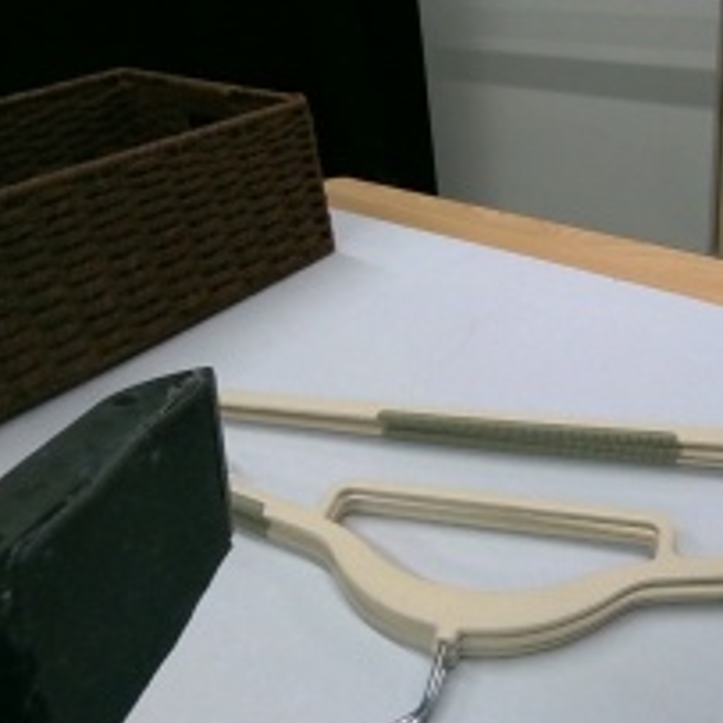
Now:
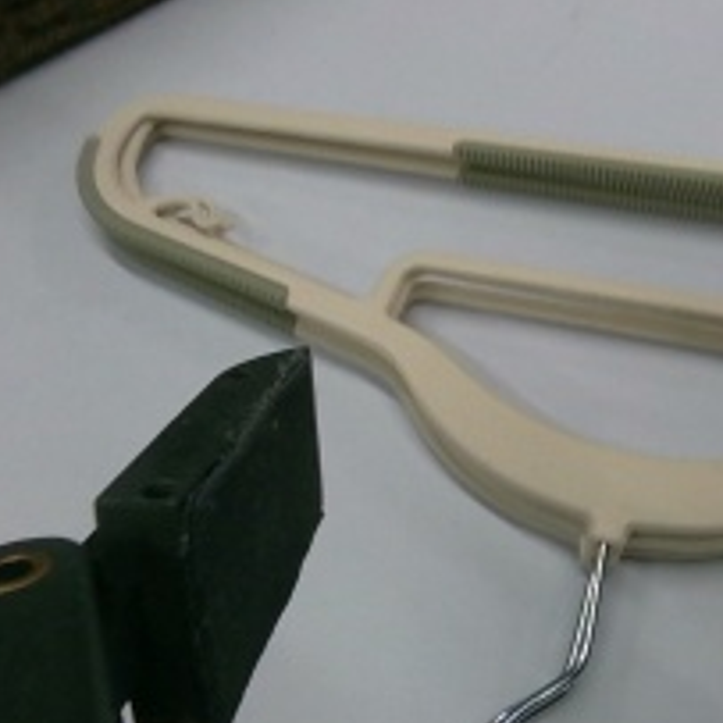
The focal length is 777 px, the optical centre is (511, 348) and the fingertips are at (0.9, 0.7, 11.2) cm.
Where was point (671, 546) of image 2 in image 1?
[486, 644]
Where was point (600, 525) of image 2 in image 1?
[441, 630]
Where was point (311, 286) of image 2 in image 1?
[280, 503]
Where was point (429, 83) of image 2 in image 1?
[370, 375]
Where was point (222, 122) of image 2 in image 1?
[229, 404]
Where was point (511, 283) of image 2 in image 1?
[407, 496]
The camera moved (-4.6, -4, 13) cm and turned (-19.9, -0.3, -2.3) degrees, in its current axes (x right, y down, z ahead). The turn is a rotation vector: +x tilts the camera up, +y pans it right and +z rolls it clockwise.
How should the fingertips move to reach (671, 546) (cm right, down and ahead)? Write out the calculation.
In image 1: (486, 644)
Lens distortion: small
With the camera's turn undone = (486, 644) rotated by (19.9, 0.3, 2.3) degrees = (486, 360)
Parallax in y = 360 − 546 = -186 px
Pixels from centre = 360 − 348 = 12 px
Depth = (focal length × move down − pixels from centre × move ahead) ÷ parallax = (777 × (-4) − 12 × 13) ÷ (-186) = (-3108 − 156) ÷ (-186) = -3264 ÷ (-186) = 17.5 cm
Right of the camera = (x − centre x) × depth ÷ focal length = (671 − 511) × 17.5 ÷ 777 = 3.6 cm
Down from the camera = (y − centre y) × depth ÷ focal length = (546 − 348) × 17.5 ÷ 777 = 4.5 cm
Offset = (right, down, depth) − fingertips = (3.6, 4.5, 17.5) − (0.9, 0.7, 11.2) = (2.7, 3.8, 6.3) cm
Would the fingertips close on that exact spot? no
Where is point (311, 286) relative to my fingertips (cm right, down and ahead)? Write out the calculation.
In image 1: (280, 503)
Lens distortion: small
With the camera's turn undone = (280, 503) rotated by (19.9, 0.3, 2.3) degrees = (285, 221)
Parallax in y = 221 − 286 = -65 px
Pixels from centre = 221 − 348 = -127 px
Depth = (focal length × move down − pixels from centre × move ahead) ÷ parallax = (777 × (-4) − (-127) × 13) ÷ (-65) = (-3108 − (-1651)) ÷ (-65) = -1457 ÷ (-65) = 22.4 cm
Right of the camera = (x − centre x) × depth ÷ focal length = (311 − 511) × 22.4 ÷ 777 = -5.8 cm
Down from the camera = (y − centre y) × depth ÷ focal length = (286 − 348) × 22.4 ÷ 777 = -1.8 cm
Offset = (right, down, depth) − fingertips = (-5.8, -1.8, 22.4) − (0.9, 0.7, 11.2) = (-6.7, -2.5, 11.2) cm
Would the fingertips close on that exact spot? no
